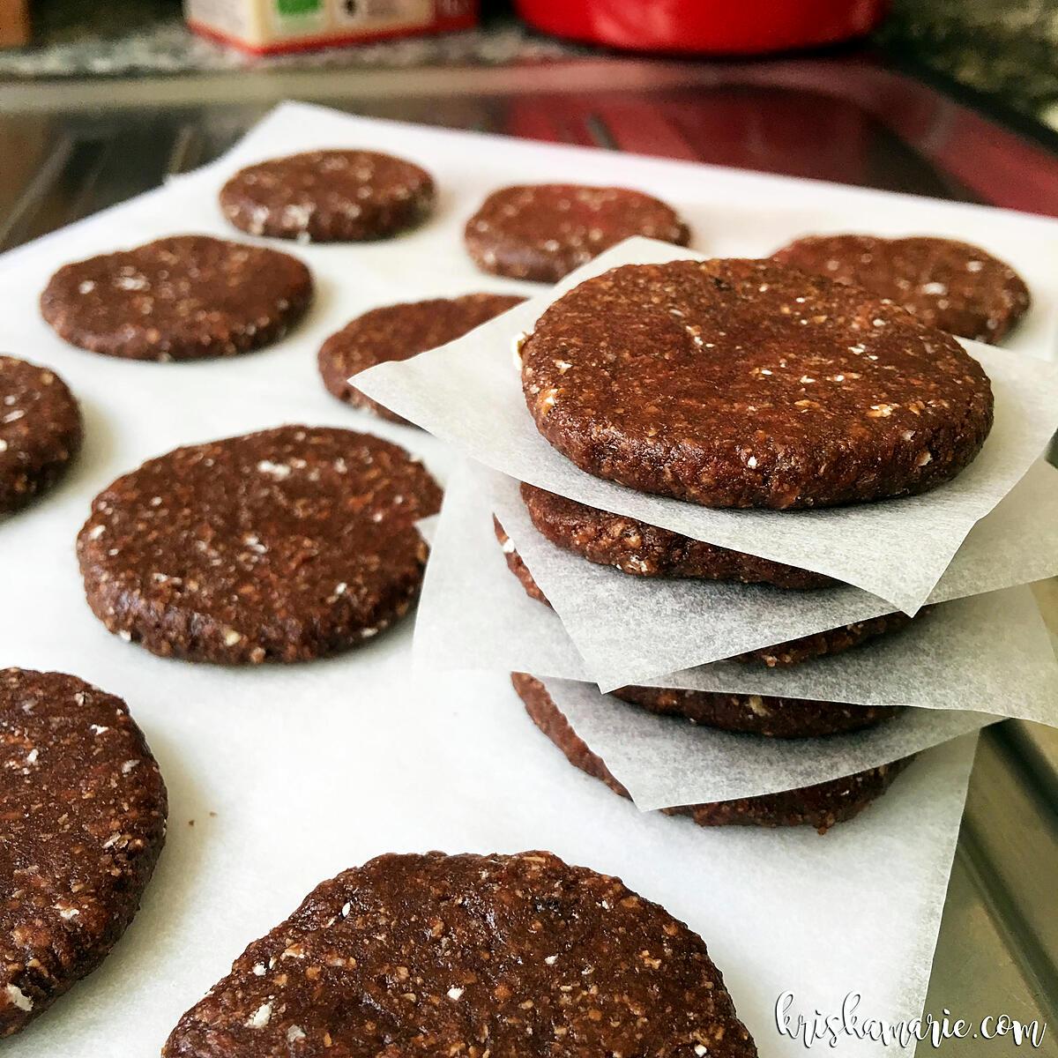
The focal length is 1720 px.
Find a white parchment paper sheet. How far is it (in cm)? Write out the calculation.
Location: (736, 758)
Opposite edges: (575, 730), (994, 720)
Size in pixels = sqrt((994 - 575)^2 + (730 - 720)^2) = 419 px
Real size ≈ 6.8 cm
Depth = focal length * real size / size in pixels = 1720 * 6.8 / 419 = 27.9 cm
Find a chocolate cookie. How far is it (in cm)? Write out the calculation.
Location: (750, 387)
Opposite edges: (522, 359), (991, 416)
Size in pixels = sqrt((991 - 522)^2 + (416 - 359)^2) = 472 px
Real size ≈ 7.4 cm
Depth = focal length * real size / size in pixels = 1720 * 7.4 / 472 = 27.0 cm
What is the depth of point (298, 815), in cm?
28.5
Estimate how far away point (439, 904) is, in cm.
25.5
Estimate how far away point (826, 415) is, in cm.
26.0
